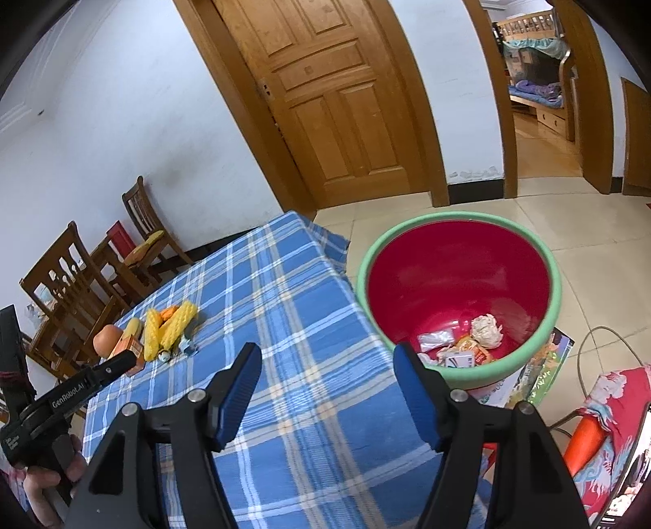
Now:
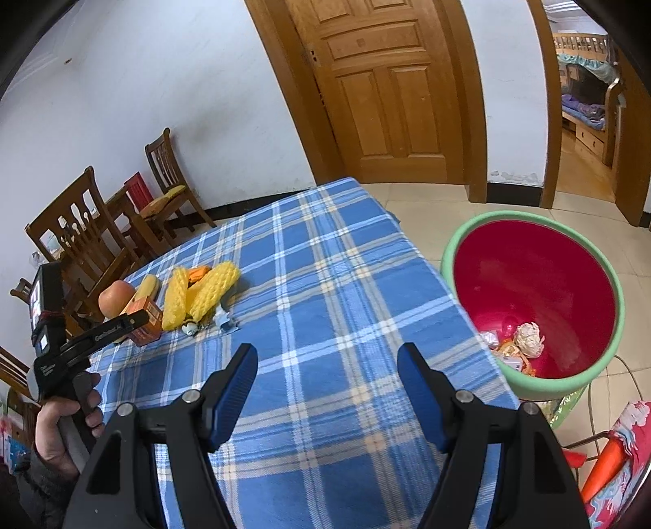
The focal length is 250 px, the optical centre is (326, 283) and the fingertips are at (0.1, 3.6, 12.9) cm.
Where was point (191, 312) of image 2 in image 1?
[161, 343]
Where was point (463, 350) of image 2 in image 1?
[357, 349]
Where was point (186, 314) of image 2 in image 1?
[159, 345]
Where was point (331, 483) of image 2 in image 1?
[255, 461]
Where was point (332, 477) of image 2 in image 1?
[256, 455]
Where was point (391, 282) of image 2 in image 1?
[307, 300]
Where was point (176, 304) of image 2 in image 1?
[150, 338]
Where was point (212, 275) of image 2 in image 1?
[178, 312]
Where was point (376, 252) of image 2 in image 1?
[299, 276]
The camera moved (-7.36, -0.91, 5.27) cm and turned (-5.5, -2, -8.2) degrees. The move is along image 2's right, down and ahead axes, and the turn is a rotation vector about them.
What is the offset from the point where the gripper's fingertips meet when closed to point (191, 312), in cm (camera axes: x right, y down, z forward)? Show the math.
Same point in image 1: (161, 343)
Lens distortion: too large to triangulate
Depth by eye ≈ 23.0 cm
Right of the camera ≈ -14.0 cm
Down from the camera ≈ 3.0 cm
Offset = (right, down, depth) − fingertips = (-14.0, 3.0, 23.0) − (0.1, 3.6, 12.9) = (-14.1, -0.6, 10.1) cm
Would closing now pinch that exact spot? no
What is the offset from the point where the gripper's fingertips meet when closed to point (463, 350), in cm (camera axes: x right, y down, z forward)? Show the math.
Same point in image 1: (357, 349)
Lens distortion: too large to triangulate
Depth by eye ≈ 16.0 cm
Right of the camera ≈ 10.1 cm
Down from the camera ≈ 5.0 cm
Offset = (right, down, depth) − fingertips = (10.1, 5.0, 16.0) − (0.1, 3.6, 12.9) = (10.0, 1.4, 3.1) cm
Would closing now pinch that exact spot? no
